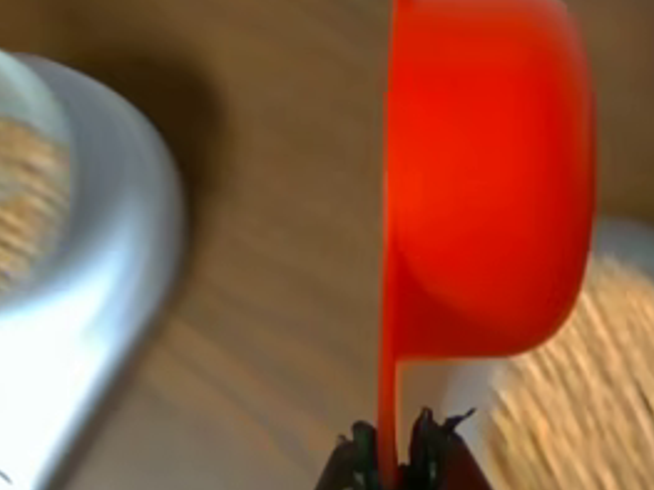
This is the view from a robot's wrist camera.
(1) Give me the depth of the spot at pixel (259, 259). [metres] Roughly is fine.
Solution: Estimated at 0.37 metres.
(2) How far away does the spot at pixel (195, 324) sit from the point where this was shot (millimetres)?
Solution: The camera is 366 millimetres from the spot at pixel (195, 324).
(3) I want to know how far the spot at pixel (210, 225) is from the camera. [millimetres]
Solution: Close to 376 millimetres.
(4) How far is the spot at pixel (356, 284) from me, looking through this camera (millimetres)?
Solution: It's 360 millimetres away.
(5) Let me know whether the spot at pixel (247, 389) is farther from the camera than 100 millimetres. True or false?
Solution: true
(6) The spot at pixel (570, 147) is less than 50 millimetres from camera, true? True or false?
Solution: false
